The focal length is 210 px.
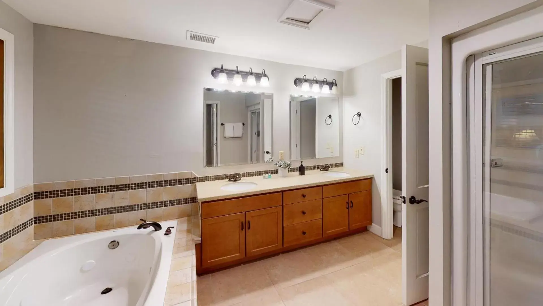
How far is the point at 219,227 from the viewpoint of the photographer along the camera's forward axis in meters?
2.05

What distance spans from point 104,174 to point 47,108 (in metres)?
0.73

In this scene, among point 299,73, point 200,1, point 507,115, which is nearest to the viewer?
point 507,115

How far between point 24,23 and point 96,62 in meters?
0.49

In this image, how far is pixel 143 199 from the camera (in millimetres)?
2203

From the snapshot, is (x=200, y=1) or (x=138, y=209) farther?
(x=138, y=209)

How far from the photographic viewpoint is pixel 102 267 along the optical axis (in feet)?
6.00

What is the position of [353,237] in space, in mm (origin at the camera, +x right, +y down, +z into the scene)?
(1109, 1130, 2846)

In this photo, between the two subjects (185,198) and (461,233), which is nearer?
(461,233)

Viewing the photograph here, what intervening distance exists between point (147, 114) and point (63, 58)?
802 millimetres

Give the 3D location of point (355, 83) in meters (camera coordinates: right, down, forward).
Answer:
(1.23, -1.02, 3.09)

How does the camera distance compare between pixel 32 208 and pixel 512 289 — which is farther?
pixel 32 208

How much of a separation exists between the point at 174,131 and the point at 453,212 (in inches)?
97.1

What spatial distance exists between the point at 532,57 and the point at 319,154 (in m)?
2.28

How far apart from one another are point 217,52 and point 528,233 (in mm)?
2849

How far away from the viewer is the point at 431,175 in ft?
4.22

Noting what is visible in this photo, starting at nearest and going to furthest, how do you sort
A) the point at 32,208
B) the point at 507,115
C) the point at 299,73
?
the point at 507,115 < the point at 32,208 < the point at 299,73

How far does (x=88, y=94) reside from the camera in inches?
79.0

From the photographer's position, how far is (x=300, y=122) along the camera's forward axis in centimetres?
304

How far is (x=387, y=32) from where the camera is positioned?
81.0 inches

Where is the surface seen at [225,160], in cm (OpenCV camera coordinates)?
(-56, 9, 260)

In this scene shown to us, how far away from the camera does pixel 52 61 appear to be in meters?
1.89

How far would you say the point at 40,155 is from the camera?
6.18 ft
